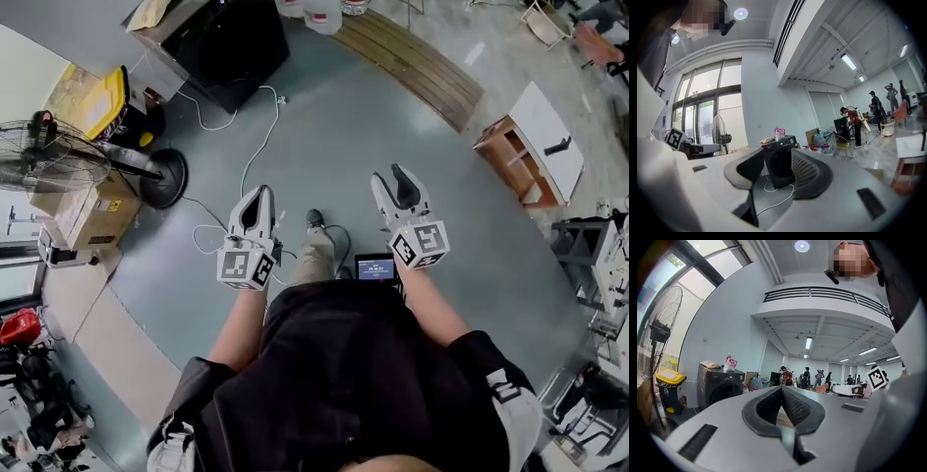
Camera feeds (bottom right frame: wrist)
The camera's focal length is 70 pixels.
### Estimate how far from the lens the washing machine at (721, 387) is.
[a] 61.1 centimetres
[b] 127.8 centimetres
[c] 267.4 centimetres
[a] 61.1 centimetres

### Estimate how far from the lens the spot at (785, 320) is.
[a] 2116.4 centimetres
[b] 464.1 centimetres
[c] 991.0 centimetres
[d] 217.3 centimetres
[d] 217.3 centimetres

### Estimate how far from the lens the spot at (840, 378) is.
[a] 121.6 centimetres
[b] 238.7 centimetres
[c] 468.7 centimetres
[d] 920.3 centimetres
[c] 468.7 centimetres

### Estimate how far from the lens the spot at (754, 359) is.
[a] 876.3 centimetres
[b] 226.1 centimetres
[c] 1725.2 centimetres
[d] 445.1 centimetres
[b] 226.1 centimetres

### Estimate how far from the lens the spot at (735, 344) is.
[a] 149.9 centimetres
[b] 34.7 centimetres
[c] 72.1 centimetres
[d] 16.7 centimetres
[a] 149.9 centimetres

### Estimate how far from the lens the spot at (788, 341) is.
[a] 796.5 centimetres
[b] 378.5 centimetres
[b] 378.5 centimetres

